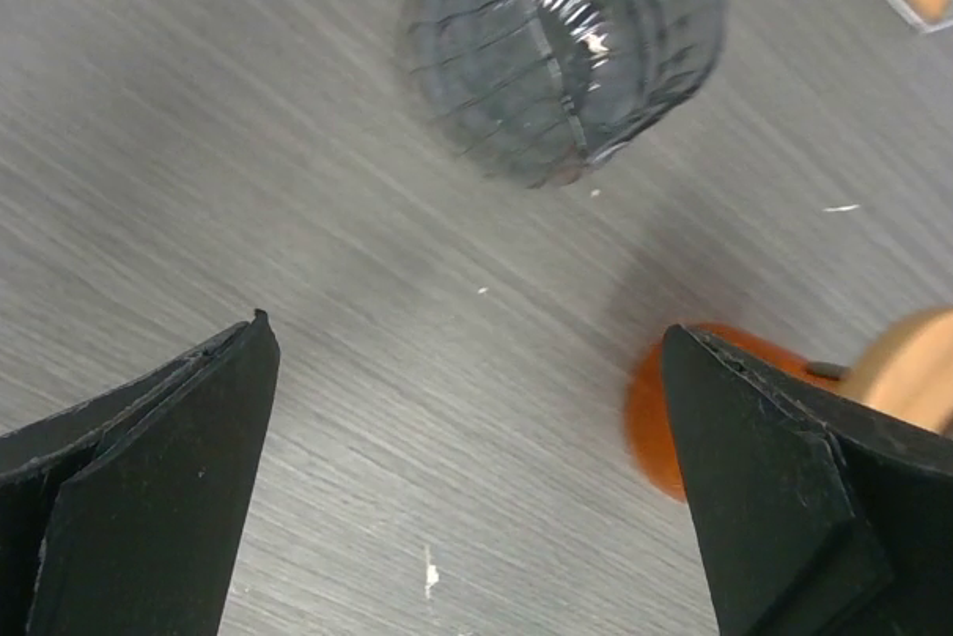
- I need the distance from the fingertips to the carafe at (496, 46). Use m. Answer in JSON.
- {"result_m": 0.124}
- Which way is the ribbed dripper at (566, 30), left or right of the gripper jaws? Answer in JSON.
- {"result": "right"}
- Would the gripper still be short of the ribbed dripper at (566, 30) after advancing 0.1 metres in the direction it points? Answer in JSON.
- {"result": true}
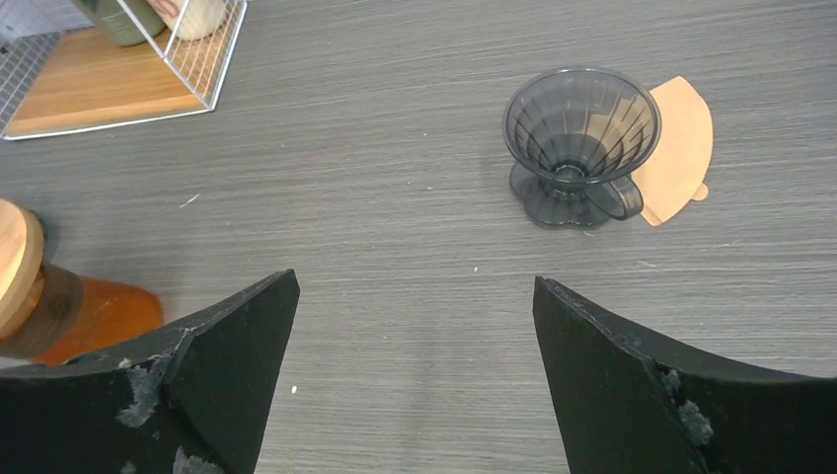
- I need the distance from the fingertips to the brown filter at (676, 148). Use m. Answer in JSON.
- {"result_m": 0.320}
